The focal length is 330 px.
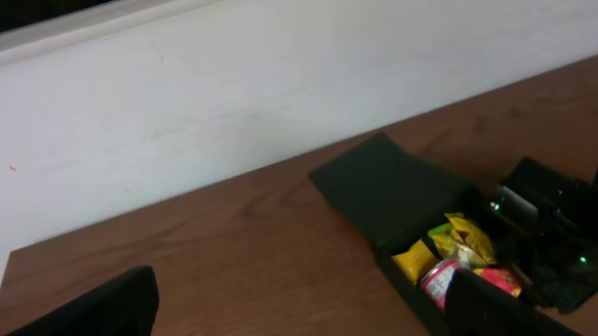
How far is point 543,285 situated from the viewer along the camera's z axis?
1.252 ft

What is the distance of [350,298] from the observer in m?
0.555

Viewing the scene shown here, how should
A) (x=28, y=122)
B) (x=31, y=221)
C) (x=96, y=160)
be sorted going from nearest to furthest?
(x=28, y=122) < (x=96, y=160) < (x=31, y=221)

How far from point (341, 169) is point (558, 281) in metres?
0.415

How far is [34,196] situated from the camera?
0.686 m

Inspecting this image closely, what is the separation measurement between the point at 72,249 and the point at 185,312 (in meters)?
0.323

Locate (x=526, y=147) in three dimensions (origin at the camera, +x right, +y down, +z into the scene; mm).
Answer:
(464, -43, 674)

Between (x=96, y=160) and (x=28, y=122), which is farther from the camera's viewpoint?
(x=96, y=160)

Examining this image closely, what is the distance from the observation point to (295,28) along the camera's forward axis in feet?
1.926

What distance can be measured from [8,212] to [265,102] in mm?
591

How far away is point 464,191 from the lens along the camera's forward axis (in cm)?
55.8

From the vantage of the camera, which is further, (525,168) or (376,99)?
(376,99)

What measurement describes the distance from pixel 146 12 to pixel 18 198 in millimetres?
489

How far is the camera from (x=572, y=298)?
0.375m

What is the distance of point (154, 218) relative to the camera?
72.3cm

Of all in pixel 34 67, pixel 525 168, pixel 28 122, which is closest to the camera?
pixel 525 168

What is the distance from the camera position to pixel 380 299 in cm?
54.6

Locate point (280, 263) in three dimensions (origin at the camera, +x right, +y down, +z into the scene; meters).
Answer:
(-0.034, 0.176, 0.612)

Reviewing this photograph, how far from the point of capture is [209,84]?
0.617m

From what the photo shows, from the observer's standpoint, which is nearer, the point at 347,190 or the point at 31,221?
the point at 347,190

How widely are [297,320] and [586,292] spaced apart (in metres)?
0.387

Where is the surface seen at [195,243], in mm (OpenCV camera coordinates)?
(-208, 152, 670)

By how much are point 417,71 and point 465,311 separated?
0.706 meters
